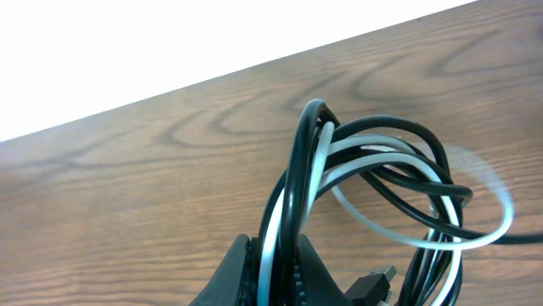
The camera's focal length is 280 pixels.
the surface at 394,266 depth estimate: 0.27 m.
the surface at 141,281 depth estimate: 0.34 m.
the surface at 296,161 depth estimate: 0.08 m.
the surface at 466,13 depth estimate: 0.39 m.
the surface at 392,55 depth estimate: 0.39 m.
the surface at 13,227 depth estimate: 0.44 m.
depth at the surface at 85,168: 0.45 m.
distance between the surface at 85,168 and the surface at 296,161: 0.49 m.
